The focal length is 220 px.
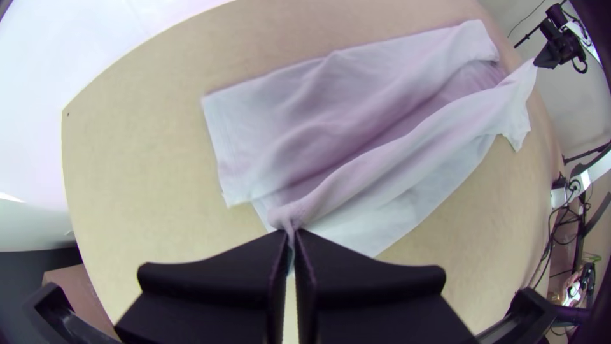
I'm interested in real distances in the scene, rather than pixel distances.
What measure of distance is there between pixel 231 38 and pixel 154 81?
118mm

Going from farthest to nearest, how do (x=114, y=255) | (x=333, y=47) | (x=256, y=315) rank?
(x=333, y=47)
(x=114, y=255)
(x=256, y=315)

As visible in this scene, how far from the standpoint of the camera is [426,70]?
23.2 centimetres

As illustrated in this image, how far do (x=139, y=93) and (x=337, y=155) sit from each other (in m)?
0.263

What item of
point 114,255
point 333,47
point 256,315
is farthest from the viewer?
point 333,47

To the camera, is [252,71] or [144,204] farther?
[252,71]

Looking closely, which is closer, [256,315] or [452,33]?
[256,315]

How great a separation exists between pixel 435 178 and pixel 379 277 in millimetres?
243

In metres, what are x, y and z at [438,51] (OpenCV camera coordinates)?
(0.232, -0.195, 0.248)

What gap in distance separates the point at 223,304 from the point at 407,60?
13.66 inches

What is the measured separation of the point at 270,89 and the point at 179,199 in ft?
0.515

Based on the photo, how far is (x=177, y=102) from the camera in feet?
0.743

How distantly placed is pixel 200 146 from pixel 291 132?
0.322 feet

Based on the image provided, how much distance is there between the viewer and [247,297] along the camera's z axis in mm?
40

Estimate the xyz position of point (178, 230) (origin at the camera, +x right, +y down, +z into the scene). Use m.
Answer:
(-0.118, 0.058, 0.204)

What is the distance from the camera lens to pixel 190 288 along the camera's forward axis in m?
0.040

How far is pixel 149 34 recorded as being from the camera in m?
0.241

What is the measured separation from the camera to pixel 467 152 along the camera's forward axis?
0.753 feet

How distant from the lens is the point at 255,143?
22.4cm

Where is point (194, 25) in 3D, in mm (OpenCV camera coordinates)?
(-145, -223, 249)

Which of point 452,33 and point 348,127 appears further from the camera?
point 452,33

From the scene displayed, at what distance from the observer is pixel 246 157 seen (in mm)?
221

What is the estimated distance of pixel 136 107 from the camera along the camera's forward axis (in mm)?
222
